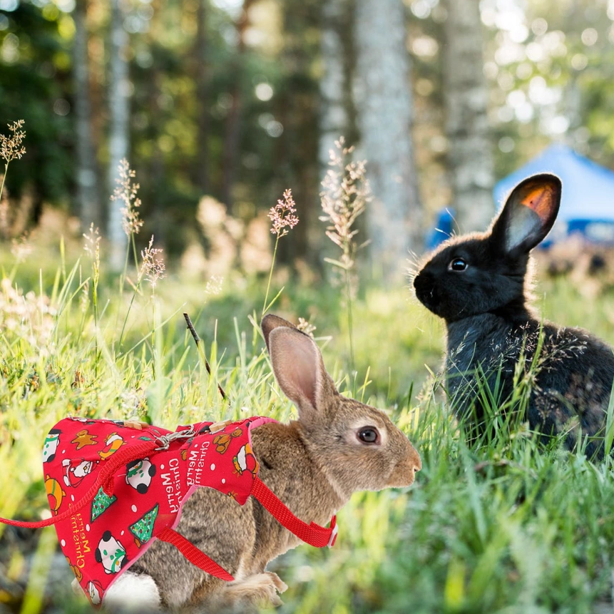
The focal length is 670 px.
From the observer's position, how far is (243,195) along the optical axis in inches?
1244

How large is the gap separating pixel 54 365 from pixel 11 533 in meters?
0.75

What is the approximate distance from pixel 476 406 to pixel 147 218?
22.9m

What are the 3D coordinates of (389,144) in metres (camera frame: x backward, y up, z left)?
(-9.16, 2.24, -1.13)

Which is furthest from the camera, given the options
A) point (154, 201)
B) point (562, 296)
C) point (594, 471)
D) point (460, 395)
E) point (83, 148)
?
point (154, 201)

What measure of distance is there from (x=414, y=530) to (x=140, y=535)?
29.5 inches

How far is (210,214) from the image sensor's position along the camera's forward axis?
4249mm

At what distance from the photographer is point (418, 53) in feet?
76.5

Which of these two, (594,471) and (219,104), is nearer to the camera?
(594,471)

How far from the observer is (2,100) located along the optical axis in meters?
16.7

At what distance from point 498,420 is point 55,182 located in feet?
58.6

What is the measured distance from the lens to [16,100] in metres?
17.4

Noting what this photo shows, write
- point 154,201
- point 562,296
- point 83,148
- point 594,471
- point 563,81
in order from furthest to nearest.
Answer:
point 154,201 → point 83,148 → point 563,81 → point 562,296 → point 594,471

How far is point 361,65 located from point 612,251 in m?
5.40

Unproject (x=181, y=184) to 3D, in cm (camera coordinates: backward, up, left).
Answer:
(-2580, 472, 482)

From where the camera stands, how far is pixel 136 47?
24545 millimetres

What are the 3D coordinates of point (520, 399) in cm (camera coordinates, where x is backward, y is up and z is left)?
(-261, -36, -83)

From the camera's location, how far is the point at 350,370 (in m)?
3.32

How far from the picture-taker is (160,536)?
5.81 ft

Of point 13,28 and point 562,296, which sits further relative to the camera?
point 13,28

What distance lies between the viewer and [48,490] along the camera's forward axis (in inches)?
72.4

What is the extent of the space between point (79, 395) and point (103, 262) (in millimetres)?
5426

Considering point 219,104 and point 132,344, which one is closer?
point 132,344
